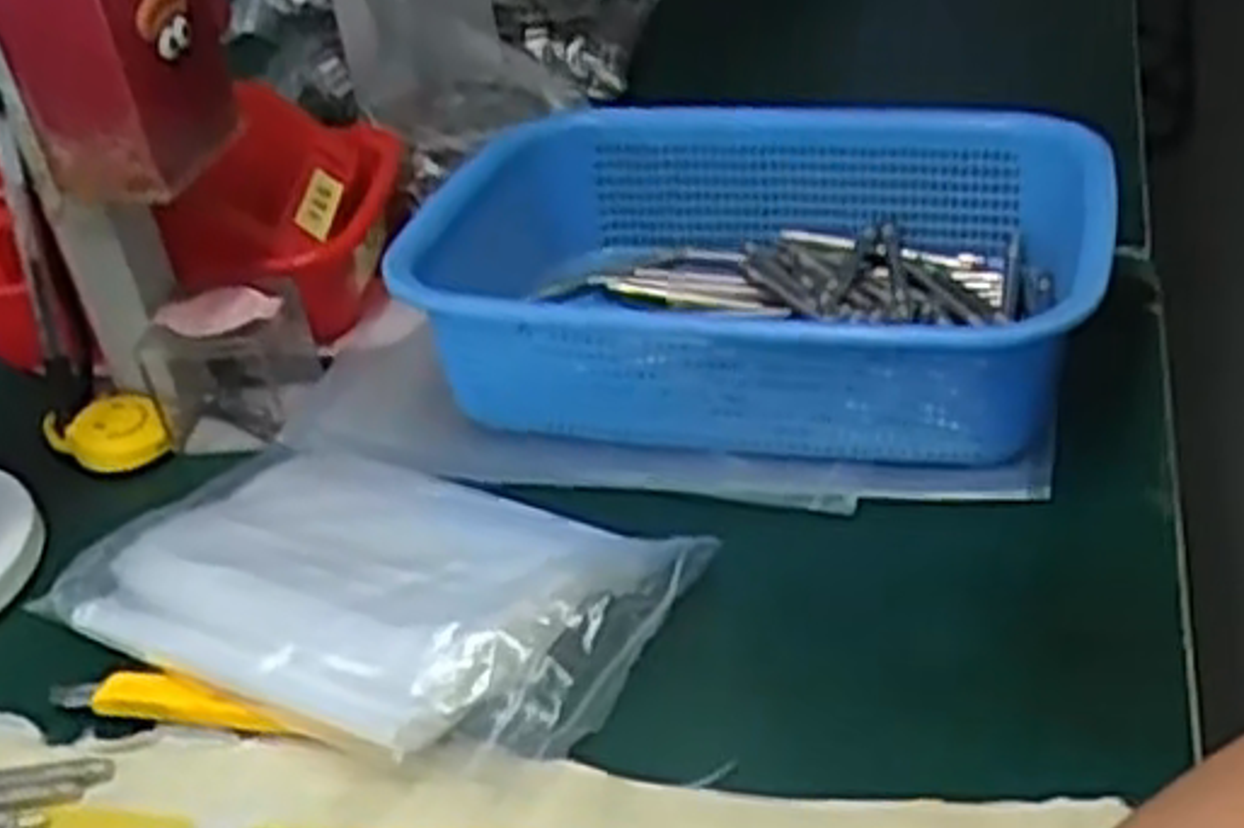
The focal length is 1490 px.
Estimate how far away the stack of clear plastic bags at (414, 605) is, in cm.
53.3
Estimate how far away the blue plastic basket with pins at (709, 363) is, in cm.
64.3
